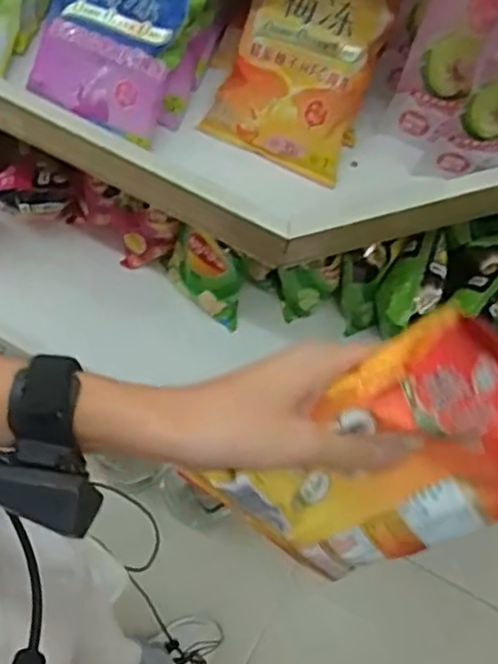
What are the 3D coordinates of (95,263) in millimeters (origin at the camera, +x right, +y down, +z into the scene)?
(-263, -115, 1175)

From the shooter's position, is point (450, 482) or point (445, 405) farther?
point (450, 482)

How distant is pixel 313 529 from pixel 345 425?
0.082 meters

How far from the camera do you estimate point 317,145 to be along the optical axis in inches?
30.83

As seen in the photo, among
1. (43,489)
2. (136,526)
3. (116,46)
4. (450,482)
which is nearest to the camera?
(43,489)

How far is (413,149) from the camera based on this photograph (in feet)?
2.733

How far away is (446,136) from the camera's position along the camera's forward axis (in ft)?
2.456

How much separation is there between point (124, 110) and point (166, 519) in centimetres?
112.6

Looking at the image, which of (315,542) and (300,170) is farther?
(300,170)

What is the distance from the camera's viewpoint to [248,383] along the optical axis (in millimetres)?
368

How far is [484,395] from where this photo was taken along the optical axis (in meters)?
0.374

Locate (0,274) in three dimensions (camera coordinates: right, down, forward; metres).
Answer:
(-0.441, -0.102, 1.202)

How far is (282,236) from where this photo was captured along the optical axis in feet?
2.391

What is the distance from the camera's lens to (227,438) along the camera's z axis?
0.355 meters

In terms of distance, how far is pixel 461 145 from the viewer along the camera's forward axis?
2.477 ft

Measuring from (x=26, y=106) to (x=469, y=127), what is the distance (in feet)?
1.478

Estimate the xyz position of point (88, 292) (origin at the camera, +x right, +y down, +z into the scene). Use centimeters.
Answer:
(-27.9, -6.6, 119.2)

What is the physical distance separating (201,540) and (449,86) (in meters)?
1.198

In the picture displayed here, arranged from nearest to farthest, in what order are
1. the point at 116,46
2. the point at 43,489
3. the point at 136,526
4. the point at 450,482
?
the point at 43,489, the point at 450,482, the point at 116,46, the point at 136,526

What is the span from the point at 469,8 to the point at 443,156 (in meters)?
0.155

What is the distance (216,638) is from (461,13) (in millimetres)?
1147

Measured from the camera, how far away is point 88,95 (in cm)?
75.7

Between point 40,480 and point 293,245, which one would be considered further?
point 293,245
